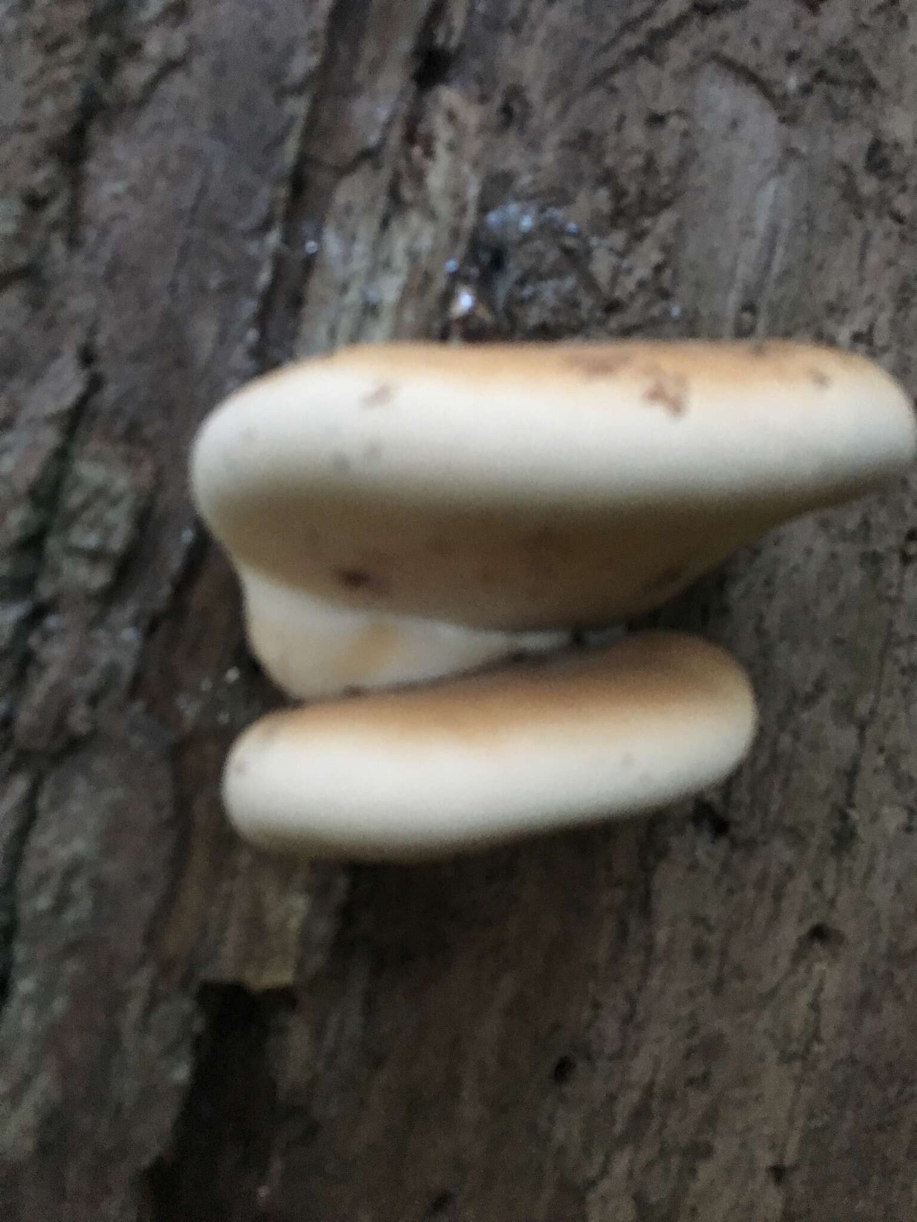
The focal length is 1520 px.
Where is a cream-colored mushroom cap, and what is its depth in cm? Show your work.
Pixel: (495, 750)
Edges: (227, 802), (752, 703)
Size in pixels = sqrt((752 - 227)^2 + (802 - 703)^2) = 534 px
Real size: about 6.8 cm
Distance from the camera = focal length * real size / size in pixels = 1520 * 6.8 / 534 = 19.4 cm
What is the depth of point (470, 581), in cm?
19.9
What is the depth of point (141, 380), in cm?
23.4
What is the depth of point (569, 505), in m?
0.18
